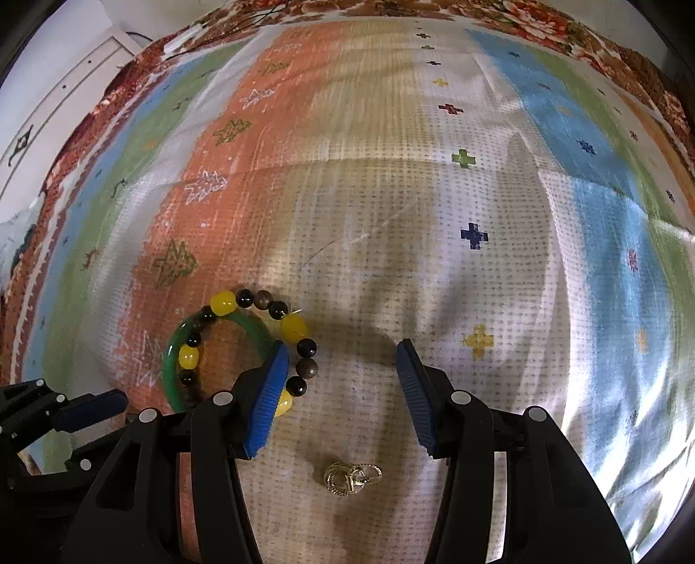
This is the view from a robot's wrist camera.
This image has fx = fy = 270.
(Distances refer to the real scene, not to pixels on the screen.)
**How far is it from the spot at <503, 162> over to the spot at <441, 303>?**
Approximately 11.2 centimeters

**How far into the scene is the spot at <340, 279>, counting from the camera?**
Approximately 13.5 centimeters

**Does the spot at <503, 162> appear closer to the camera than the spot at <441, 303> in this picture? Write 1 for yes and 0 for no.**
0

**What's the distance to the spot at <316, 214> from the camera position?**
Approximately 15.0 centimeters

